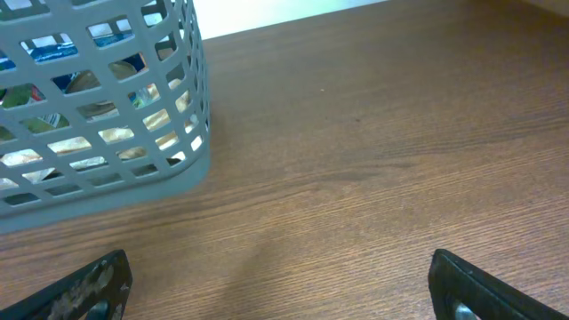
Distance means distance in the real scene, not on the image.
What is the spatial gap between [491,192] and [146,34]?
299 mm

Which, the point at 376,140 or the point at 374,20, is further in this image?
the point at 374,20

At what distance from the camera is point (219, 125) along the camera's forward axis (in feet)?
1.201

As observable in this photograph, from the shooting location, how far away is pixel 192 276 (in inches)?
9.16

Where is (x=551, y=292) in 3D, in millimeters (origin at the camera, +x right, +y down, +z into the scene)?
(184, 91, 195)

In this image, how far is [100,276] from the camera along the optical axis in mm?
74

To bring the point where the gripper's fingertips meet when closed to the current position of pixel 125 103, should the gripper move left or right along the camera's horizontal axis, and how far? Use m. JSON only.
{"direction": "left", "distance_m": 0.108}

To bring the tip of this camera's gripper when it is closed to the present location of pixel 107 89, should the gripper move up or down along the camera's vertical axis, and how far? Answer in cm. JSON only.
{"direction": "up", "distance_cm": 8.0}

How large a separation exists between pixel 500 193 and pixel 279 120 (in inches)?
9.32

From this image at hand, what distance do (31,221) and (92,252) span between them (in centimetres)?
8.1

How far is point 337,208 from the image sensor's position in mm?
262

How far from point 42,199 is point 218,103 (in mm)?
223

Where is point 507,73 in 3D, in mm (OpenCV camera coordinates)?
(292, -111, 370)

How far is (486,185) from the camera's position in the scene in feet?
0.851

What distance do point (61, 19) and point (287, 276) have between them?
0.217m

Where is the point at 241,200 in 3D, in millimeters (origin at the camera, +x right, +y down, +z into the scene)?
(-39, 40, 280)

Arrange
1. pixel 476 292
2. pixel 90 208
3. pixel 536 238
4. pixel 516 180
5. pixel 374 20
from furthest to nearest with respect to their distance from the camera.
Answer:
pixel 374 20, pixel 90 208, pixel 516 180, pixel 536 238, pixel 476 292

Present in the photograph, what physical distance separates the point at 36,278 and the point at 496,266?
0.372 meters

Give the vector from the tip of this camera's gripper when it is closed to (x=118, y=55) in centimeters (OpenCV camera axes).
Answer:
(-9.9, -9.8, 7.9)

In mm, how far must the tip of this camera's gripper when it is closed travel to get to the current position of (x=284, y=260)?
146

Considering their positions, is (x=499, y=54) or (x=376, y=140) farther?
(x=499, y=54)

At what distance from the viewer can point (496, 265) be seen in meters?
0.211

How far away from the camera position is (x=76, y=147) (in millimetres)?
224

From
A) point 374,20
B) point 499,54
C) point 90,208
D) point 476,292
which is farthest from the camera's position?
point 374,20

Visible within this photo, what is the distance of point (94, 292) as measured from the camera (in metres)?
0.067

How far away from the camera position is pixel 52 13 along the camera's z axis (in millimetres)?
147

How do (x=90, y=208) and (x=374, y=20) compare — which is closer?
(x=90, y=208)
